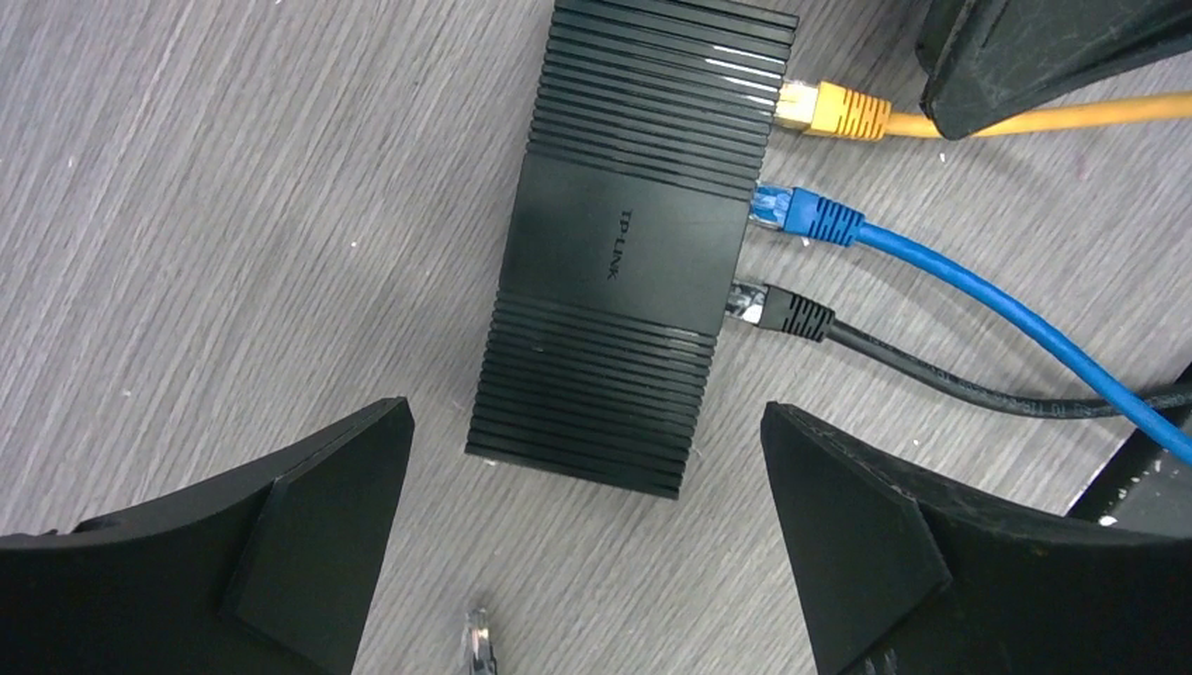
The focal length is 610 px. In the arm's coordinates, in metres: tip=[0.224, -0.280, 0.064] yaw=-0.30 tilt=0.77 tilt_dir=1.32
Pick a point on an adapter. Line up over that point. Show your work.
Adapter: pixel (664, 69)
Going straight down, the gripper lands at: (588, 392)
Error right in the image: about 0.021 m
Error up in the image: about 0.089 m
Image right, in the arm's axes = (cos(yaw), sin(yaw)) = (cos(-0.30), sin(-0.30)) = (0.955, -0.296)
Image up, in the arm's axes = (-sin(yaw), cos(yaw)) = (0.296, 0.955)
Move = error right * image right + error up * image up = 0.021 * (0.955, -0.296) + 0.089 * (0.296, 0.955) = (0.046, 0.079) m
Goal = tip + move = (0.224, -0.280) + (0.046, 0.079) = (0.270, -0.201) m
Distance to move = sqrt(0.046^2 + 0.079^2) = 0.091 m
Lined up before the move (within 0.02 m)? 0.091 >= 0.02, so no
